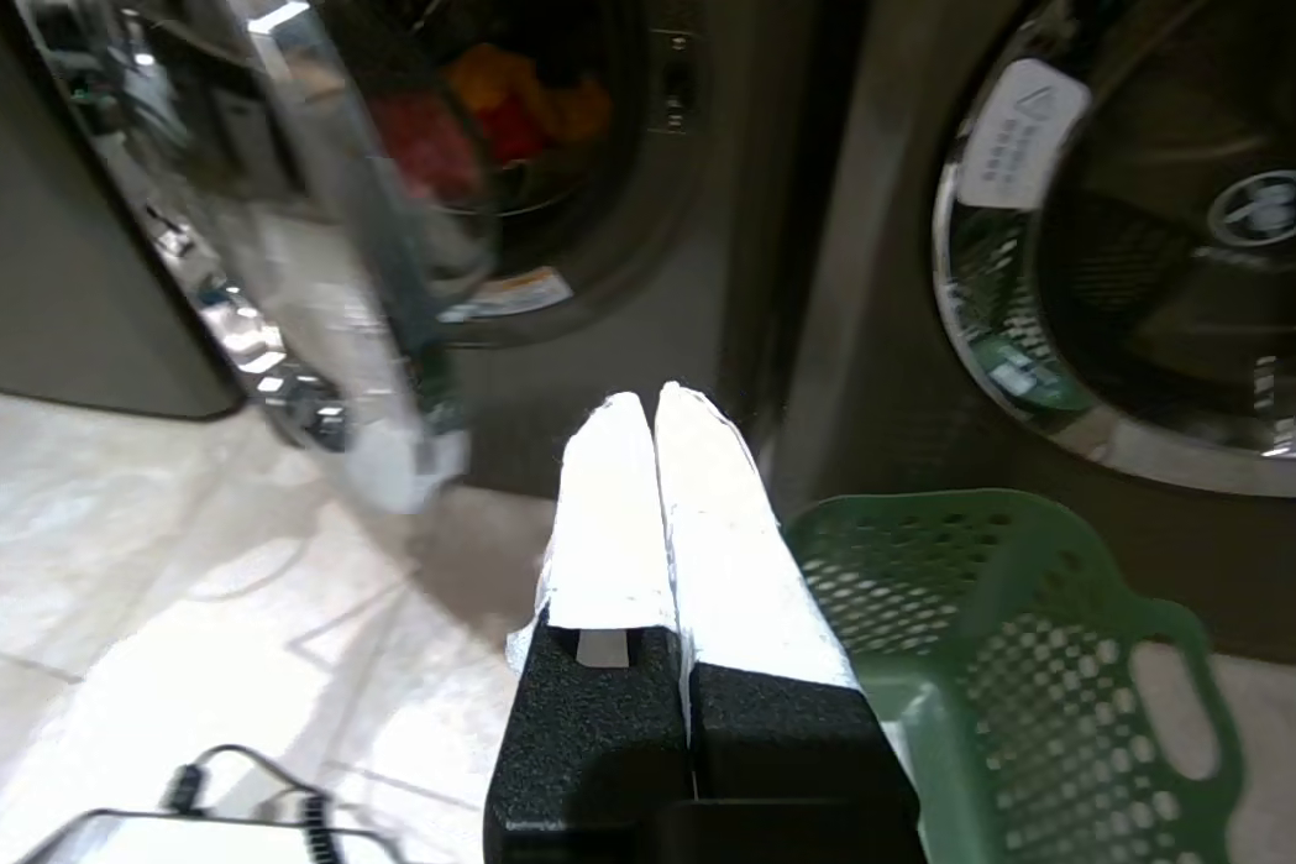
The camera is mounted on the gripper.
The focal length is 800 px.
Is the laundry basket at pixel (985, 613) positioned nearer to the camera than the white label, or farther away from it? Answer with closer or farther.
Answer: Farther.
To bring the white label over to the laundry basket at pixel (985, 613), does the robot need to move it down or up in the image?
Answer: Down.
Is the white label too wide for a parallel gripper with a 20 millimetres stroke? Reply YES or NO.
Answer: YES.
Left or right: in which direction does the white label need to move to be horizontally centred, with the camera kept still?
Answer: Left.
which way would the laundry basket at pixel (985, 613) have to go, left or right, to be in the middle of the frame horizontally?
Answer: Left.
